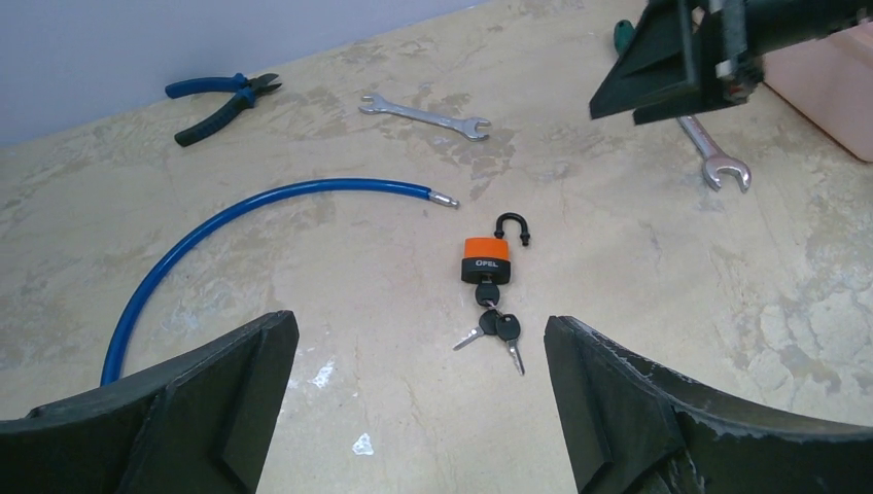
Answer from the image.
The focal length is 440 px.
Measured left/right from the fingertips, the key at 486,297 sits 47 millimeters to the right.
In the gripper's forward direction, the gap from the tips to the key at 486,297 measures 155 millimeters.
